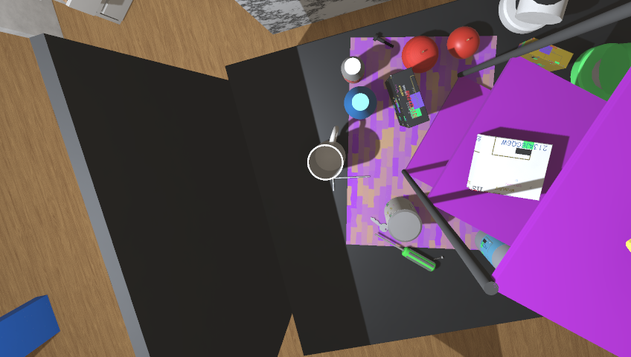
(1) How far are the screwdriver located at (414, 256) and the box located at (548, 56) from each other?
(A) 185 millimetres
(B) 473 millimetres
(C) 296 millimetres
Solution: B
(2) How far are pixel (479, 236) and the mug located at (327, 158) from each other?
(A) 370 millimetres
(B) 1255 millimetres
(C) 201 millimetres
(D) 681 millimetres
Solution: A
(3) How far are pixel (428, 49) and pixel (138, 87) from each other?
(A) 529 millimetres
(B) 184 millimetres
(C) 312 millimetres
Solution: A
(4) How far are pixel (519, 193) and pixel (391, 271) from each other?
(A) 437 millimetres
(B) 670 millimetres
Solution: A
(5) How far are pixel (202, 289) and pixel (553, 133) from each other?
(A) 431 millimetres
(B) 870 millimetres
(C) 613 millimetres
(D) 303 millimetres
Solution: C
